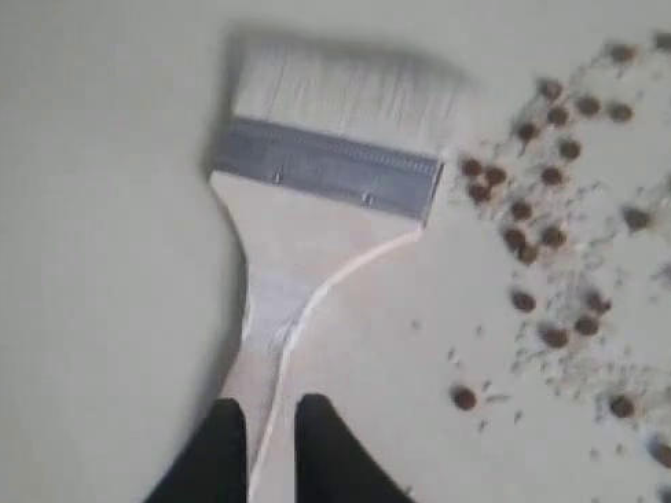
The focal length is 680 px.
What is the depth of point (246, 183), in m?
0.29
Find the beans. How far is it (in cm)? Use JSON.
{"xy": [553, 237], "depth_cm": 26.2}
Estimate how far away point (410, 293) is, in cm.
27.2
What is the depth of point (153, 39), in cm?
33.1
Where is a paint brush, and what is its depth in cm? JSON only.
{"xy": [323, 177], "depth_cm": 28.5}
